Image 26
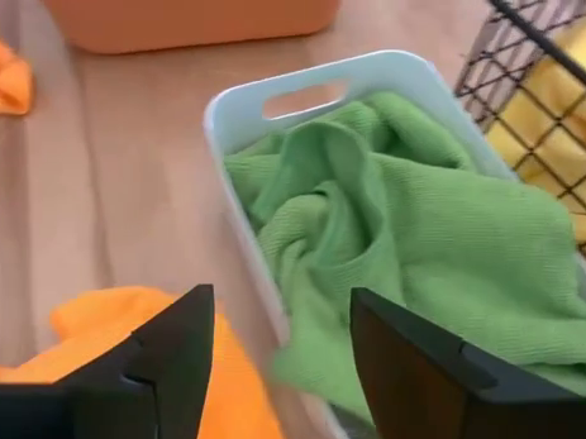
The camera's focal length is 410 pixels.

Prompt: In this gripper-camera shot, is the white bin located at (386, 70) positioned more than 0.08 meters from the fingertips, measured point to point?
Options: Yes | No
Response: Yes

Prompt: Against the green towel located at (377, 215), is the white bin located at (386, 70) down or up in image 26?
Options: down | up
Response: up

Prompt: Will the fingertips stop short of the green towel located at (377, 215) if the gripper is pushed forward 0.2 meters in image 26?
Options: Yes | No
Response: No

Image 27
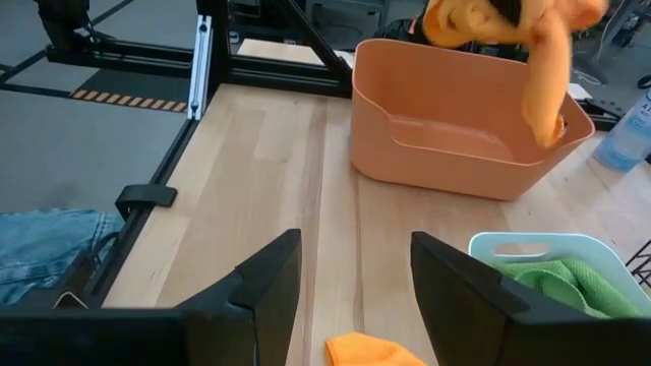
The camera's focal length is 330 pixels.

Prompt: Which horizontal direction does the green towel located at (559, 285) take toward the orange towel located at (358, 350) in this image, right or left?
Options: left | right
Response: left

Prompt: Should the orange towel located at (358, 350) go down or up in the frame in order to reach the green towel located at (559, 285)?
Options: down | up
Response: up

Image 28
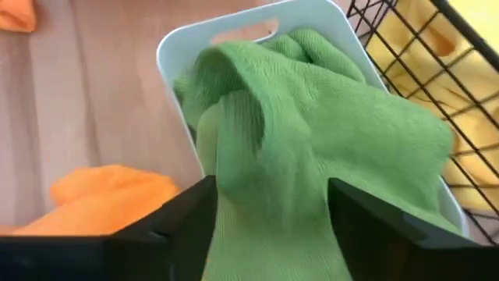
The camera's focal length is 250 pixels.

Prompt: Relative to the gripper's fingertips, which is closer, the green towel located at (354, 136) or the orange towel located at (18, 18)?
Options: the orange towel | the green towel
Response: the green towel

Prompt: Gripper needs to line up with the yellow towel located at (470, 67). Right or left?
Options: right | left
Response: right

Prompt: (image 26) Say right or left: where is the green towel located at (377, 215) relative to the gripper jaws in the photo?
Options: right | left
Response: right

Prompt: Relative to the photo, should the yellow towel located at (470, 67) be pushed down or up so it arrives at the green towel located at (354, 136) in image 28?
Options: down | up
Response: down

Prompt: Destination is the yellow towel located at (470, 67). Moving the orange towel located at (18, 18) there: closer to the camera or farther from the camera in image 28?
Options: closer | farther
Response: closer

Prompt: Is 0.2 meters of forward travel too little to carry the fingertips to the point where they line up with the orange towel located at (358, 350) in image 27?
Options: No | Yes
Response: No

